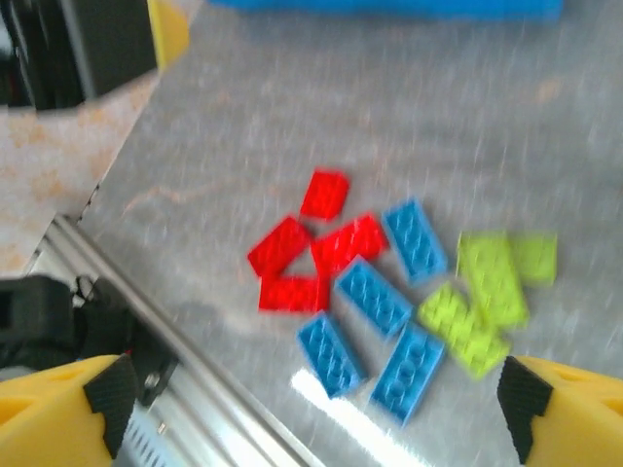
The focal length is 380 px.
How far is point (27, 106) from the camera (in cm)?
17.5
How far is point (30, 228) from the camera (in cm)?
63.3
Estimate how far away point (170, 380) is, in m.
0.42
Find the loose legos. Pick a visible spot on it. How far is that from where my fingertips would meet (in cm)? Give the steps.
Where the fingertips would meet: at (316, 373), depth ≈ 9.3 cm
Loose legos: at (373, 297), depth ≈ 30.8 cm
Ahead = object depth − fingertip depth = 30.8 − 9.3 = 21.5 cm
Right of the fingertips ≈ 4.6 cm
Down from the fingertips ≈ 1.9 cm
Distance = √(ahead² + right² + down²) = √(21.5² + 4.6² + 1.9²) = 22.1 cm
